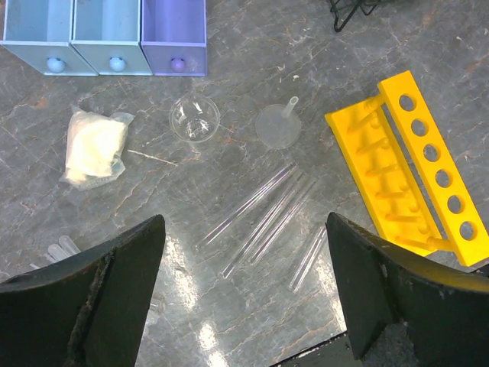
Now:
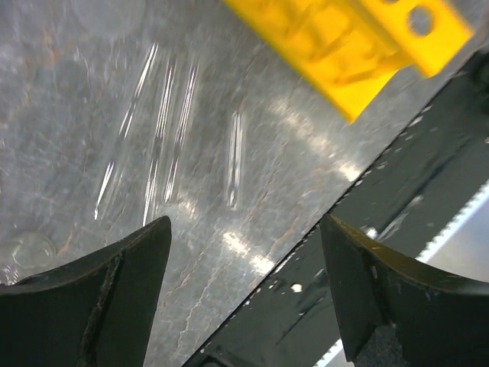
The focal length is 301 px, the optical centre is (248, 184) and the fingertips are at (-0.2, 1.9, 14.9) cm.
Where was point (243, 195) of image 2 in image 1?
[301, 285]
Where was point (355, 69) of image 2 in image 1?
[411, 237]
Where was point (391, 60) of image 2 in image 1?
[436, 241]
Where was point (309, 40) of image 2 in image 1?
[389, 207]
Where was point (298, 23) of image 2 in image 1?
[386, 195]
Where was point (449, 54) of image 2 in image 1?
[480, 258]
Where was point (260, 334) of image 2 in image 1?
out of view
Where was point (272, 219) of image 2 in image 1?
[314, 312]
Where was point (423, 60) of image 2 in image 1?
[461, 253]
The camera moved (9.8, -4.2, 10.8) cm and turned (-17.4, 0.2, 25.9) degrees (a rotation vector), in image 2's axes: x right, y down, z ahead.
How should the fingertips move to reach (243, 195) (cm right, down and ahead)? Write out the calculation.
Match in image 1: (301, 285)
Lens distortion: small
Without the rotation = (301, 285) rotated by (17.4, -0.2, -25.9) degrees = (315, 162)
Shift in x = 315 - 243 = 72 px
Pixels from centre = 315 - 248 = 67 px
Depth = (focal length * move right - pixels from centre * move ahead) / shift = (301 * 9.8 - 67 * 10.8) / 72 = (2949.8 - 723.6) / 72 = 2226.2 / 72 = 30.9 cm
Right of the camera = (x - centre x) * depth / focal length = (243 - 248) * 30.9 / 301 = -0.5 cm
Down from the camera = (y - centre y) * depth / focal length = (195 - 184) * 30.9 / 301 = 1.1 cm
Offset = (right, down, depth) - fingertips = (-0.5, 1.1, 30.9) - (-0.2, 1.9, 14.9) = (-0.3, -0.8, 16.0) cm
Between the fingers? no
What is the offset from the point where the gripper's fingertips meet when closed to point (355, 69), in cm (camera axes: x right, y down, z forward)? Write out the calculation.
Match in image 1: (411, 237)
Lens distortion: small
Without the rotation = (411, 237) rotated by (17.4, -0.2, -25.9) degrees = (401, 69)
Shift in x = 401 - 355 = 46 px
Pixels from centre = 401 - 248 = 153 px
Depth = (focal length * move right - pixels from centre * move ahead) / shift = (301 * 9.8 - 153 * 10.8) / 46 = (2949.8 - 1652.4) / 46 = 1297.4 / 46 = 28.2 cm
Right of the camera = (x - centre x) * depth / focal length = (355 - 248) * 28.2 / 301 = 10.0 cm
Down from the camera = (y - centre y) * depth / focal length = (69 - 184) * 28.2 / 301 = -10.8 cm
Offset = (right, down, depth) - fingertips = (10.0, -10.8, 28.2) - (-0.2, 1.9, 14.9) = (10.2, -12.7, 13.3) cm
Between the fingers? no
